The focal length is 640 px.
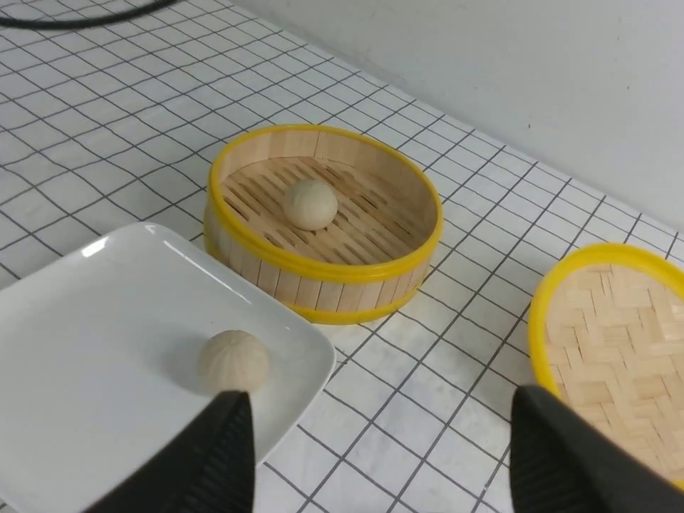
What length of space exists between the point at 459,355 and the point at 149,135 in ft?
1.37

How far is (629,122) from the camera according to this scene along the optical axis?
778 millimetres

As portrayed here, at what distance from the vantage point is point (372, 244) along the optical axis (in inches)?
24.00

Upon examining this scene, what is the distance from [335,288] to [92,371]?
0.641 feet

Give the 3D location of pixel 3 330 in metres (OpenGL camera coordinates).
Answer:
(-0.251, -0.055, -0.487)

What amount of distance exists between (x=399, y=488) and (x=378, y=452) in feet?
0.10

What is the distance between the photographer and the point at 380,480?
18.10 inches

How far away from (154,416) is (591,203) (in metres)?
0.59

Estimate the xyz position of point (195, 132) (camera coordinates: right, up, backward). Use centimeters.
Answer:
(-16.7, 14.1, -74.4)

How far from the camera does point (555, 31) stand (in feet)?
2.54

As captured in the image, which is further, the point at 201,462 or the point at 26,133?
the point at 26,133

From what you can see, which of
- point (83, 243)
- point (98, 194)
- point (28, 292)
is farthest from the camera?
point (98, 194)

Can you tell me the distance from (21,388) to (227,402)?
407 mm

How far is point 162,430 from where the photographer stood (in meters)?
0.45

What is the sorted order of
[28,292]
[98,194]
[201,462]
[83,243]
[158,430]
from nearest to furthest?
1. [201,462]
2. [158,430]
3. [28,292]
4. [83,243]
5. [98,194]

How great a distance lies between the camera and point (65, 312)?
51.1cm

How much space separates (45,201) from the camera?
1.998ft

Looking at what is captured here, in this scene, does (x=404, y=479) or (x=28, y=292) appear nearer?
(x=404, y=479)

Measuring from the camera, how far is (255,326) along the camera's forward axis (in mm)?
534

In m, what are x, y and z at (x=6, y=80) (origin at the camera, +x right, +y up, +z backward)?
(-0.381, 0.199, -0.748)

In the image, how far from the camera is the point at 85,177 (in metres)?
0.65

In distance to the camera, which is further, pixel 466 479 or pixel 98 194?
pixel 98 194

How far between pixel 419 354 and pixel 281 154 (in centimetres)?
26.0
